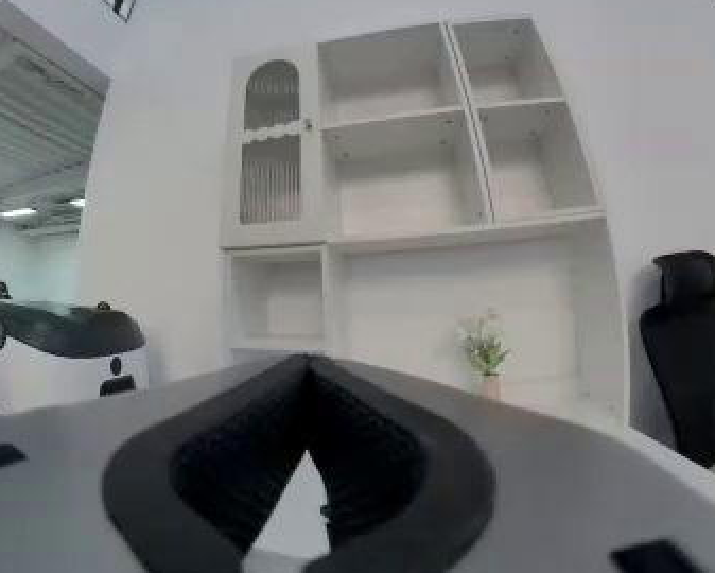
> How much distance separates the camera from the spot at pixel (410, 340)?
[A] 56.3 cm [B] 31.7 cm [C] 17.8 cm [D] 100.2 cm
D
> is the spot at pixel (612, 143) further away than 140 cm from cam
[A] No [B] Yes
A
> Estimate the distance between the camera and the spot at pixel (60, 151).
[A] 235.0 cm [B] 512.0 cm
A
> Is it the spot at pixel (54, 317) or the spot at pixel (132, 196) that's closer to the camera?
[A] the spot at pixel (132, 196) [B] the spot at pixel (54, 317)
B
